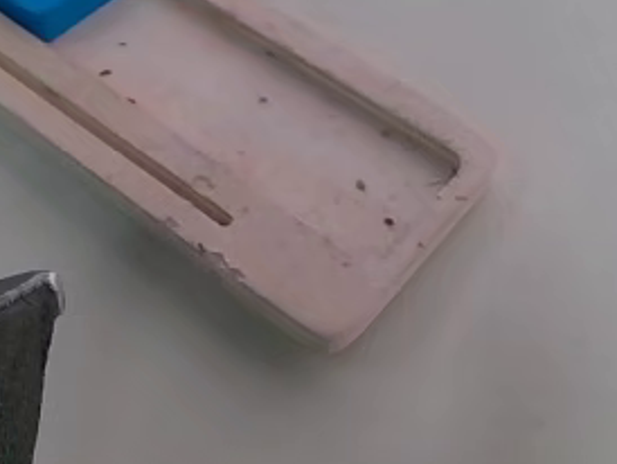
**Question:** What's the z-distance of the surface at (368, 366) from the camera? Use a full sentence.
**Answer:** Measured from the camera, the surface at (368, 366) is 16.6 centimeters away.

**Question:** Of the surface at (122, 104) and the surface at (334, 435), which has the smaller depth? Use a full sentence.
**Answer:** In the depth comparison of the surface at (122, 104) and the surface at (334, 435), the closer one is the surface at (334, 435).

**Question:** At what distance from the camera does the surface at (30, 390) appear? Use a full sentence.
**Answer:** The distance between the lens and the surface at (30, 390) is 9.2 centimeters.

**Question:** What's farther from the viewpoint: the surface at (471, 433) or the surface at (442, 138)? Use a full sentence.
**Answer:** Comparing how far the surface at (471, 433) and the surface at (442, 138) are from the camera, the farther is the surface at (442, 138).

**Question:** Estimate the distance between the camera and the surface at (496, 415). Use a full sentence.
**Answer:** The range from the camera to the surface at (496, 415) is 16.1 centimeters.

